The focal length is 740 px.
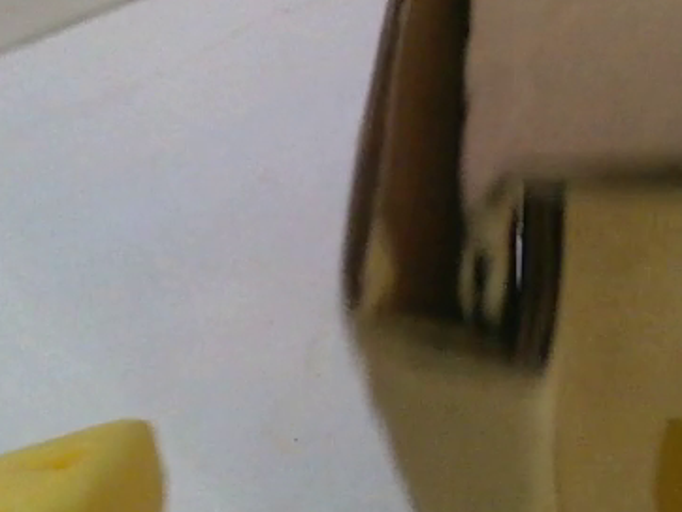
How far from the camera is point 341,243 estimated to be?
0.243m

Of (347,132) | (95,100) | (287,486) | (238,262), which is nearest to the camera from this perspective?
(287,486)

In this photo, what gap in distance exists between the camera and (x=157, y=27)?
35.0 cm

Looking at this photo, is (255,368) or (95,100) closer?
(255,368)

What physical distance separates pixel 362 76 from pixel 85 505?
237 mm

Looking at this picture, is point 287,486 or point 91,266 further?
point 91,266

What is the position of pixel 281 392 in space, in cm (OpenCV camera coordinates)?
(-1.6, 3.8, 21.5)

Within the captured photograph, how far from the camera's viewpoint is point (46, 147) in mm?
312

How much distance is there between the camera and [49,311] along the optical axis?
256 millimetres

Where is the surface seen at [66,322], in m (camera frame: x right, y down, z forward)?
(-0.089, 0.021, 0.251)

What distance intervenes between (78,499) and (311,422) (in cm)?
13.2

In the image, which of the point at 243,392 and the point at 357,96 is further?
the point at 357,96

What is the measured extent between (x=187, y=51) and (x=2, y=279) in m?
0.127

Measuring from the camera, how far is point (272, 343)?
8.91 inches

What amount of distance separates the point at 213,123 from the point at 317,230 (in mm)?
78

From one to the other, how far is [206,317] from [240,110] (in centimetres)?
9.7

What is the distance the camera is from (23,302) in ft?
0.859

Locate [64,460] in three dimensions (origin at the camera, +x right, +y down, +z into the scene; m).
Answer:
(-0.030, 0.022, 0.086)

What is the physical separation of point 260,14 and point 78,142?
0.099 meters

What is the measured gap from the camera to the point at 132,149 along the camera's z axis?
29.8 centimetres

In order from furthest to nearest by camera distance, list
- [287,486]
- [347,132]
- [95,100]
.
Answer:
[95,100]
[347,132]
[287,486]

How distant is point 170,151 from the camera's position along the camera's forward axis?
0.957ft

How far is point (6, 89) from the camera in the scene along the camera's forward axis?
1.139ft
